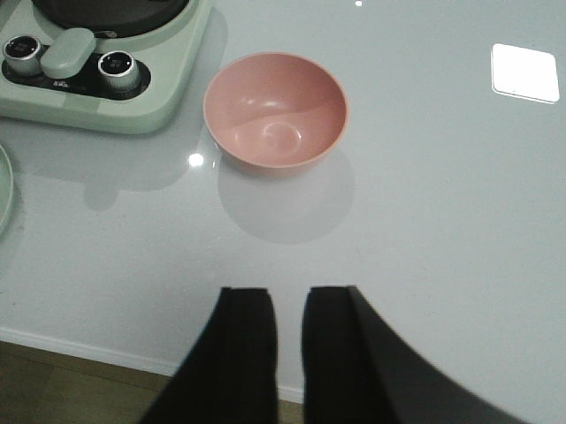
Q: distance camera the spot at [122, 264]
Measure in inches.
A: 15.1 in
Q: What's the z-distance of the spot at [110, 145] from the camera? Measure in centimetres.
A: 43.9 cm
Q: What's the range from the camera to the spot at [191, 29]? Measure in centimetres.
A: 43.8 cm
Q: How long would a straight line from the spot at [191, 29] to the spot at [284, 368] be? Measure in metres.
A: 0.332 m
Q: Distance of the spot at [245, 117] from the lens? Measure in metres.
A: 0.445 m
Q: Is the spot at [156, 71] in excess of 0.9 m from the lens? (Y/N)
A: N
